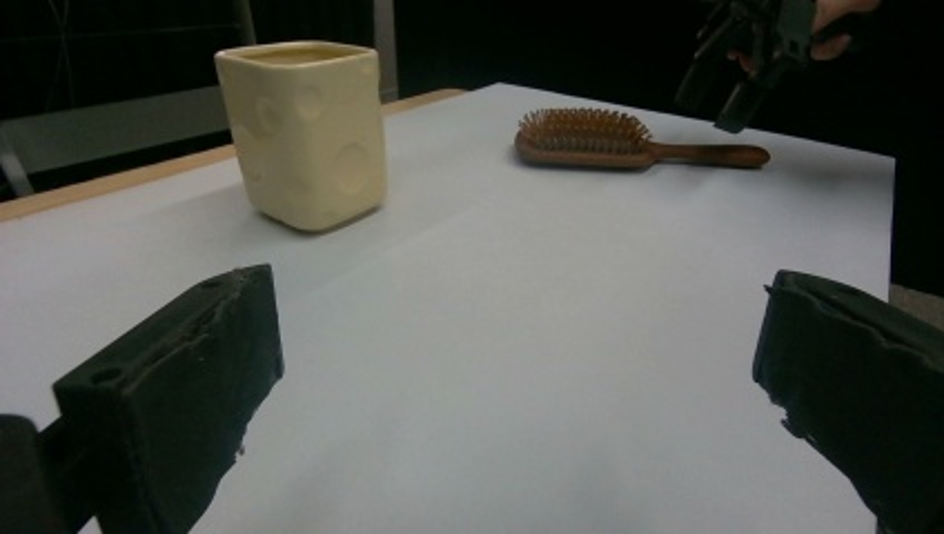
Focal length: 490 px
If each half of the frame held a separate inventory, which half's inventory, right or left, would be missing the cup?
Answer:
right
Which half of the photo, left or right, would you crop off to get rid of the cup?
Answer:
left
